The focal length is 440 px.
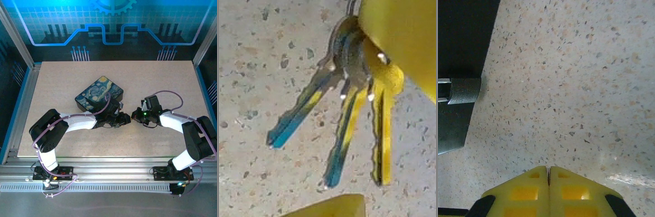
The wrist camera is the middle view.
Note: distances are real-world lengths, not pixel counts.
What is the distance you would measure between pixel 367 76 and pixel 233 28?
0.147ft

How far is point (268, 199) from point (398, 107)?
6.3cm

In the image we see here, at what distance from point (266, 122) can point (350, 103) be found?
40 mm

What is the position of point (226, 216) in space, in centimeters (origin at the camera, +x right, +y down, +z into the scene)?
(-3.0, 3.2, 14.2)

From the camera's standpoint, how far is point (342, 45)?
0.104 metres

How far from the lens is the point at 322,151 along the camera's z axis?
159 millimetres

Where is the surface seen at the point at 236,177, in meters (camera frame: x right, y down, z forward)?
(-0.027, 0.020, 0.141)

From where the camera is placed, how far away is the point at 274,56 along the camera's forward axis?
138 mm

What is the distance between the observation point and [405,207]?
0.647 feet

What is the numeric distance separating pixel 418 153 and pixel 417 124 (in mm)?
14

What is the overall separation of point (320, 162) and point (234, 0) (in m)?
0.065

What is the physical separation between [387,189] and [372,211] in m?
0.011

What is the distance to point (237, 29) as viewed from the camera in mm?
129

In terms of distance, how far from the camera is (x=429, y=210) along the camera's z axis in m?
0.210

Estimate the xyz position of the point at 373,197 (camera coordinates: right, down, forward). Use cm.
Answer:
(1.9, 3.6, 18.2)

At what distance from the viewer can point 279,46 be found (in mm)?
138

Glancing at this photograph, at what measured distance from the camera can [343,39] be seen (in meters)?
0.104

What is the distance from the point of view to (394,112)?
0.180m
